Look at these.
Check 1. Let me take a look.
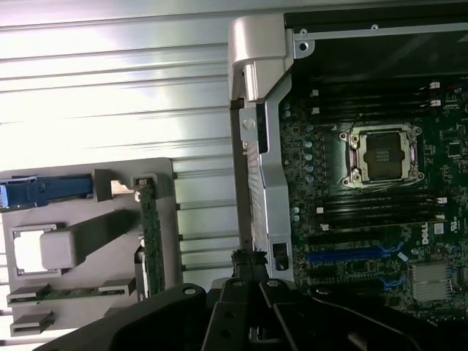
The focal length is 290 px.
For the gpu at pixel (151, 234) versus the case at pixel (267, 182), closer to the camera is the case.
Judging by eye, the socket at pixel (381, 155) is 34.7 cm from the camera.
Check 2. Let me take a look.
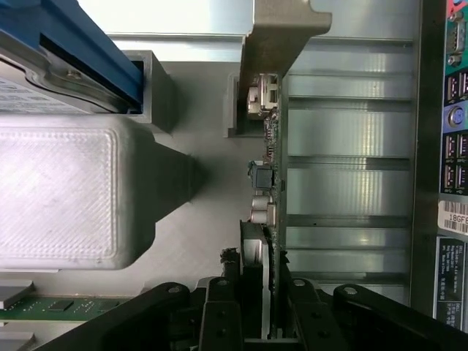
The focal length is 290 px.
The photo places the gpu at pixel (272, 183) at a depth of 12.0 cm.
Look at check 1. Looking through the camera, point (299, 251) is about 35.2 cm away.
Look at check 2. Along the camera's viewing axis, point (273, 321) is 11.6 cm out.
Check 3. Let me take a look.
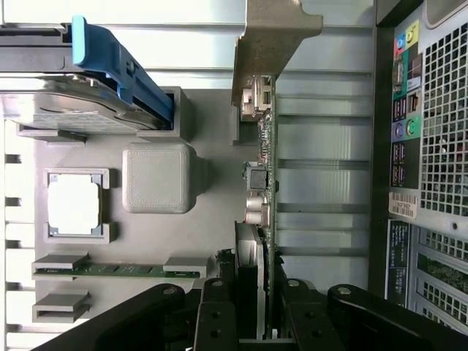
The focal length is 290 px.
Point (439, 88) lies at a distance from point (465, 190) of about 6.9 cm.
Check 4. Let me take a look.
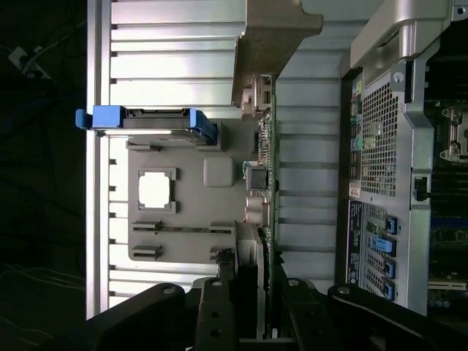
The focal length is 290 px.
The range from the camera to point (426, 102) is 37.3 cm.
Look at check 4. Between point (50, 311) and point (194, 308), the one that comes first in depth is point (194, 308).
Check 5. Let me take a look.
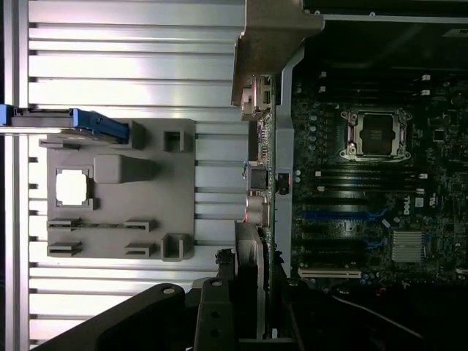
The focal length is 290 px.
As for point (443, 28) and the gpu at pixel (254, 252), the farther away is point (443, 28).
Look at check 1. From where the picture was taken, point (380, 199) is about 34.9 cm away.
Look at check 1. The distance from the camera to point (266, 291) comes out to 10.8 cm.
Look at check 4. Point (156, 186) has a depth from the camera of 40.2 cm.
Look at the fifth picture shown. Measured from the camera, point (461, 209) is 41.0 cm away.
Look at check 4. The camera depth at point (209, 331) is 7.6 cm.
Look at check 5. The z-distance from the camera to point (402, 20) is 25.8 cm.
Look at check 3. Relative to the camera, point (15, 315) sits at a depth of 27.1 cm.
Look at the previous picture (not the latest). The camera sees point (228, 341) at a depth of 7.2 cm.
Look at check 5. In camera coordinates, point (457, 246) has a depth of 41.2 cm.
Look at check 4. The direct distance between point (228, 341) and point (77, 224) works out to 141.4 cm.
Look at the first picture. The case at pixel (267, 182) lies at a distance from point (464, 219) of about 30.7 cm.
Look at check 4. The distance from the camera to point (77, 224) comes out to 128.8 cm.
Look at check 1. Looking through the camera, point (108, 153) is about 36.5 cm away.
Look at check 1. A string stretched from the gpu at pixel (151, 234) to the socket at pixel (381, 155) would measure 28.3 cm.
